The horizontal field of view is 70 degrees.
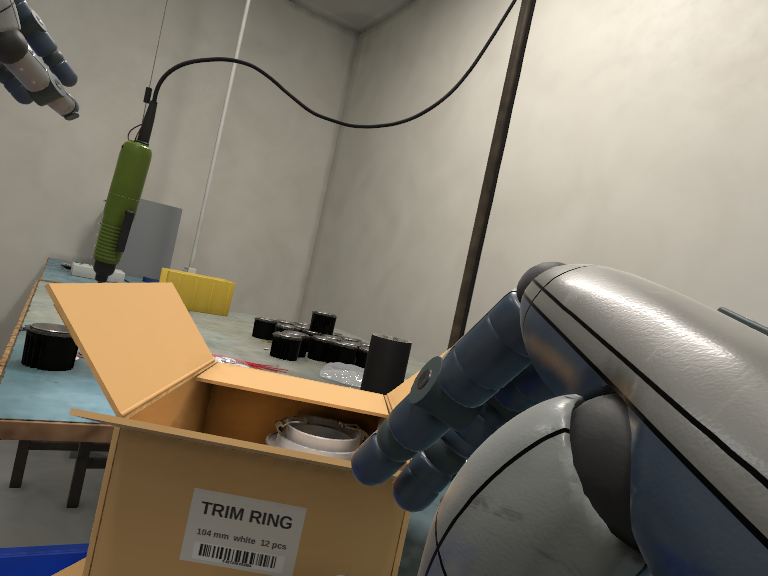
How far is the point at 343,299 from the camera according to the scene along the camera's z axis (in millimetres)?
3318

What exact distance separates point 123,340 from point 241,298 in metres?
3.322

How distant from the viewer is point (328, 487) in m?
0.341

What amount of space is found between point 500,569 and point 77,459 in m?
2.187

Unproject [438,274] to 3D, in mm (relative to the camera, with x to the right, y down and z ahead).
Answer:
(255, -63, 2552)

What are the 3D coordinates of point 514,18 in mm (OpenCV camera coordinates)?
(580, -1198, 2422)

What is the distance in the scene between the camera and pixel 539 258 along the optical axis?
2039 millimetres

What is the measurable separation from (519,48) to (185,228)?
2.943 metres

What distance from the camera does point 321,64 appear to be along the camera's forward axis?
3.734m

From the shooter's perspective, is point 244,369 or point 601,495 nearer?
point 601,495

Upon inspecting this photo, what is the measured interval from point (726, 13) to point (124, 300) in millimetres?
1868

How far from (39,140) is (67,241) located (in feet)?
1.835

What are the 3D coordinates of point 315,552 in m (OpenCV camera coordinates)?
(-0.043, 0.166, 0.341)

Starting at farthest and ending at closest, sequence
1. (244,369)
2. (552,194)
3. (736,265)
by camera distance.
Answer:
(552,194) > (736,265) > (244,369)

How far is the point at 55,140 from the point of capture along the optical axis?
300.6 cm

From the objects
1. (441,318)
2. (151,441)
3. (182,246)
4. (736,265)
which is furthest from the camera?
(182,246)

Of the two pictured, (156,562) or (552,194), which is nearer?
(156,562)

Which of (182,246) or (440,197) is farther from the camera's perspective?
(182,246)

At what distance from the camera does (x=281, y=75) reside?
3603 mm

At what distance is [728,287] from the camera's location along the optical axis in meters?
1.454

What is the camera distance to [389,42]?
342.7 centimetres

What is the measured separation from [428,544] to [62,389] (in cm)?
75.8

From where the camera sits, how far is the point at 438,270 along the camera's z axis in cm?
255.7
